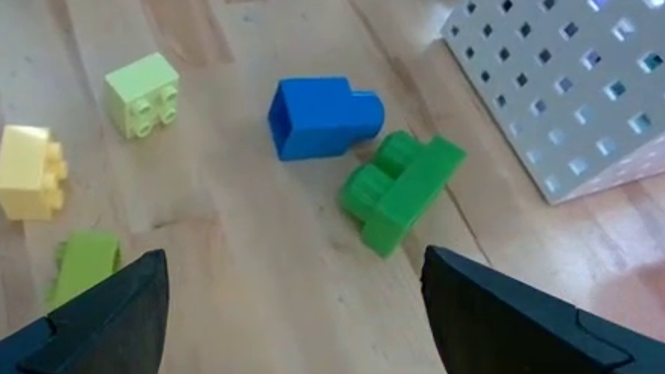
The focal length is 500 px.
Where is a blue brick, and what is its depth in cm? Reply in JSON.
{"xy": [325, 117], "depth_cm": 25.4}
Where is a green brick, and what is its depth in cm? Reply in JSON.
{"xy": [392, 187], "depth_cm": 24.0}
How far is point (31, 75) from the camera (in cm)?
26.9
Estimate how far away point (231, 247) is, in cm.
24.4
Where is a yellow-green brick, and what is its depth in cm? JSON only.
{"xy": [143, 82], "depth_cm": 24.2}
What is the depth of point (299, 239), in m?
0.253
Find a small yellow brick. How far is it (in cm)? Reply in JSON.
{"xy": [31, 166], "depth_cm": 21.1}
